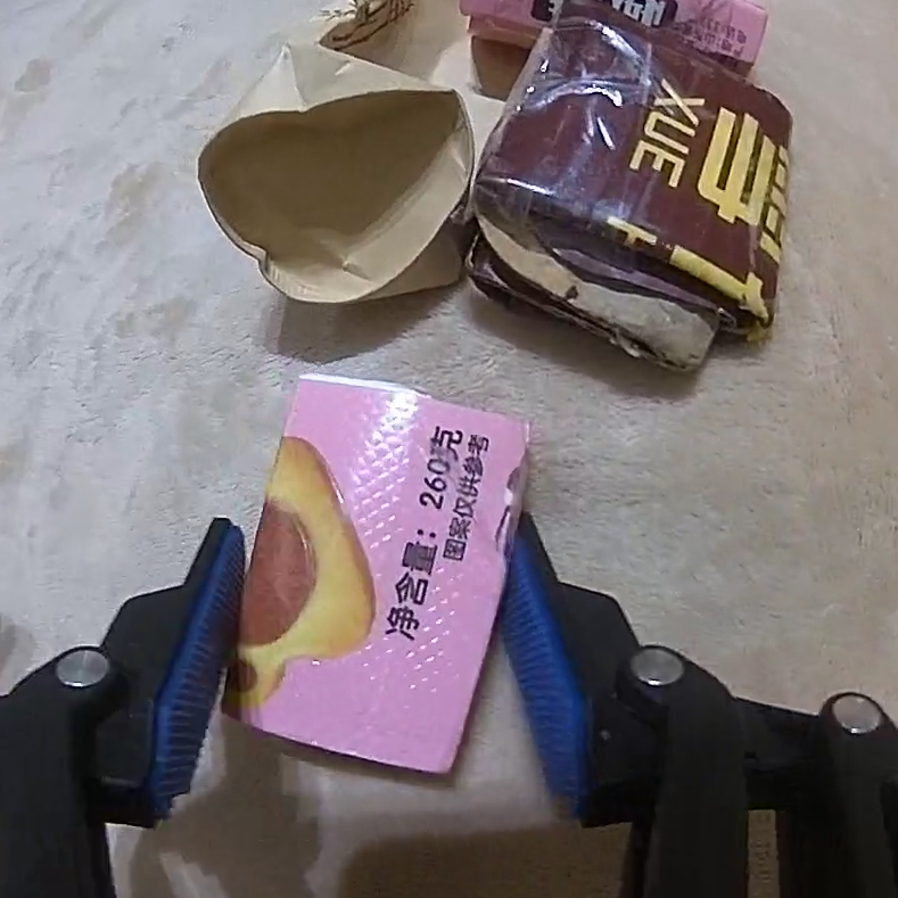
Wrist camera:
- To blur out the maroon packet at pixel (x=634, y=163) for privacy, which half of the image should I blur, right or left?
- Right.
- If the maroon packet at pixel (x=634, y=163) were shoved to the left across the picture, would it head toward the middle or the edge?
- The middle.
